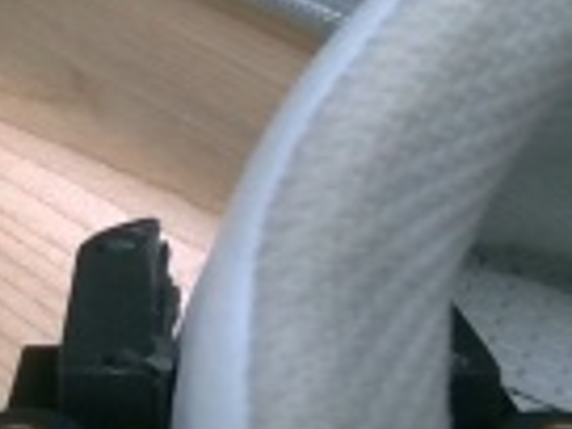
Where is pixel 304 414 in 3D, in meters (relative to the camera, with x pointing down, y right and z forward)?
(0.014, 0.001, 0.064)

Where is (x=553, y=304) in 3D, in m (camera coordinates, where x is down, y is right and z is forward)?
(0.013, 0.038, 0.138)

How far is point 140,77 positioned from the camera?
0.585 ft

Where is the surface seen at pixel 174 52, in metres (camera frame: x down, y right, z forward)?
(-0.032, -0.022, 0.180)

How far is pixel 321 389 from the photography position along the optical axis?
0.065m

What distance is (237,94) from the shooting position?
0.175 m

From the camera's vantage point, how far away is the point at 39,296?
16.1cm

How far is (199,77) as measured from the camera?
0.581ft

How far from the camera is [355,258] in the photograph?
0.222 feet

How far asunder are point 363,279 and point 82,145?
0.381 ft

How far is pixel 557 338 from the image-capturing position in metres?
0.135

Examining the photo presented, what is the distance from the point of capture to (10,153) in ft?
0.571

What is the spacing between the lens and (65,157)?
17.3 centimetres
